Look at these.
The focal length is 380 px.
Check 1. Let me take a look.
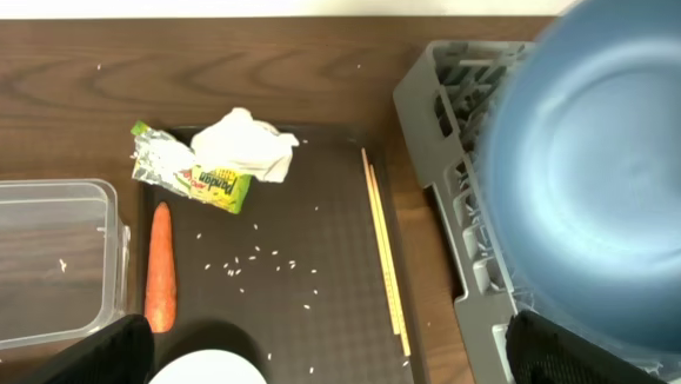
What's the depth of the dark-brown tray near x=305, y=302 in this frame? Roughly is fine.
about 43 cm

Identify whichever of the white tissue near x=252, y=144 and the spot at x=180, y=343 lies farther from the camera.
the white tissue near x=252, y=144

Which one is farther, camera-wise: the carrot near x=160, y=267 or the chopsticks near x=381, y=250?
the chopsticks

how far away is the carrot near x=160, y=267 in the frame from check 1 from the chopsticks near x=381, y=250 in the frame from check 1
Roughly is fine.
about 25 cm

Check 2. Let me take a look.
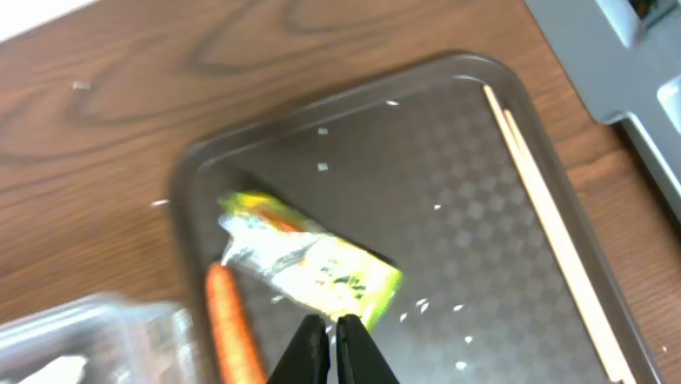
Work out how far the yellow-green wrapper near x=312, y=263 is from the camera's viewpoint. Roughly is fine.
about 29 cm

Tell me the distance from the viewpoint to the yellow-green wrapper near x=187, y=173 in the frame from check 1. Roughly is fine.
about 43 cm

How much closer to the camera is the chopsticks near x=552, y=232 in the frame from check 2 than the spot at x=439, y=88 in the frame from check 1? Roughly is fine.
18 cm

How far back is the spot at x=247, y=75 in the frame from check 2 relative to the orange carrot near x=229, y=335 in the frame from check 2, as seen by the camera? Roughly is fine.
about 6 cm

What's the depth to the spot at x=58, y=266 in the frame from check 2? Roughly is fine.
about 30 cm

